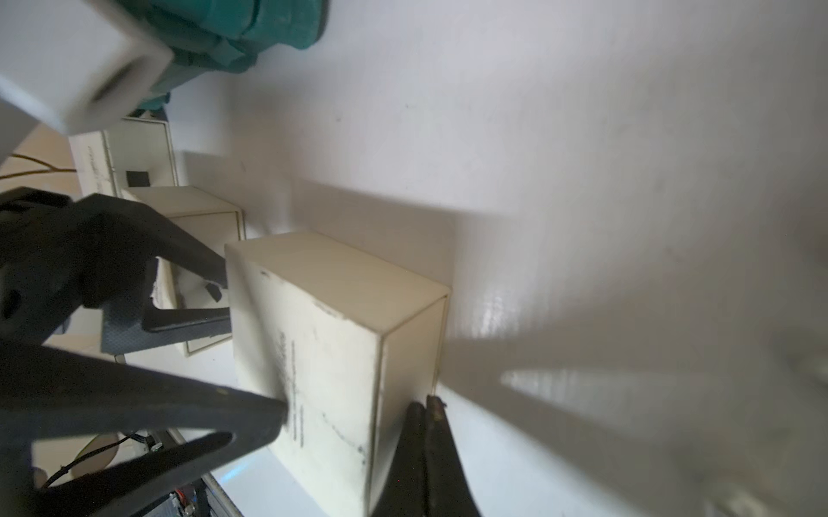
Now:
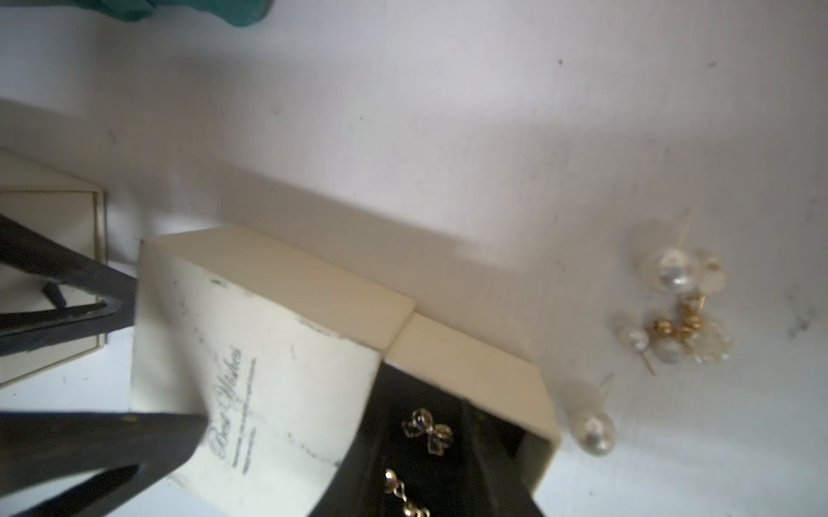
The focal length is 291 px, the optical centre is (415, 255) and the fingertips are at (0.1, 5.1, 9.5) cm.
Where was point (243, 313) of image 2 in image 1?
[281, 299]
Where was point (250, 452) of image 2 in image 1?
[302, 428]
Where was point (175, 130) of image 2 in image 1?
[275, 154]
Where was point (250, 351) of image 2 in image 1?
[290, 334]
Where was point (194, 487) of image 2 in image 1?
[276, 454]
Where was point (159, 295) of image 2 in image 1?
[249, 293]
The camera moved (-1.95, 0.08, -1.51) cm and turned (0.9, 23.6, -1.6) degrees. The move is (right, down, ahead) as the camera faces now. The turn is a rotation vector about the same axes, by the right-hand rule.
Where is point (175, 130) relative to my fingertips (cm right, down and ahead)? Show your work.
Same point in image 1: (275, 154)
Lens distortion: small
Corrected for the turn = (275, 154) rotated by (-0.9, -23.6, 1.6) degrees = (83, 115)
Parallax in x = 83 - 175 = -92 px
Pixels from centre = 83 - 415 = -332 px
Depth = (focal length × move right - pixels from centre × move ahead) / parallax = (291 × (-1.95) - (-332) × (-1.51)) / (-92) = (-567.45 - 501.32) / (-92) = -1068.77 / (-92) = 11.6 cm
Right of the camera ≈ -9.6 cm
Down from the camera ≈ -4.7 cm
From the fingertips = (right, down, depth) - fingertips = (-9.6, -4.7, 11.6) - (0.1, 5.1, 9.5) = (-9.7, -9.8, 2.1) cm
Between the fingers? no
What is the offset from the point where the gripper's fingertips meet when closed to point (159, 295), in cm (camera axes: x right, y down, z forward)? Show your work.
Same point in image 1: (249, 293)
Lens distortion: small
Corrected for the turn = (249, 293) rotated by (-0.9, -23.6, 1.6) degrees = (22, 307)
Parallax in x = 22 - 159 = -137 px
Pixels from centre = 22 - 415 = -393 px
Depth = (focal length × move right - pixels from centre × move ahead) / parallax = (291 × (-1.95) - (-393) × (-1.51)) / (-137) = (-567.45 - 593.43) / (-137) = -1160.88 / (-137) = 8.5 cm
Right of the camera = (x - centre x) × depth / focal length = (159 - 415) × 8.5 / 291 = -7.5 cm
Down from the camera = (y - centre y) × depth / focal length = (295 - 255) × 8.5 / 291 = 1.2 cm
From the fingertips = (right, down, depth) - fingertips = (-7.5, 1.2, 8.5) - (0.1, 5.1, 9.5) = (-7.6, -3.9, -1.0) cm
Between the fingers? no
